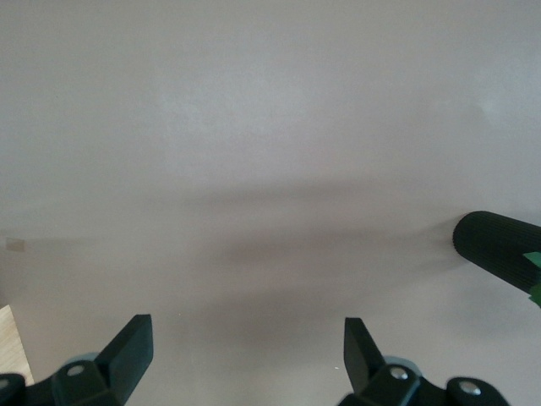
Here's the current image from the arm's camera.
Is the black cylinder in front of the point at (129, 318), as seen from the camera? Yep.
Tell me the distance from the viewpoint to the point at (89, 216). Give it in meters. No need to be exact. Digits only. 0.56
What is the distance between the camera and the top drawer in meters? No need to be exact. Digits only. Not in the image.
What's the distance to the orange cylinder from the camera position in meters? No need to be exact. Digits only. No orange cylinder in this image.
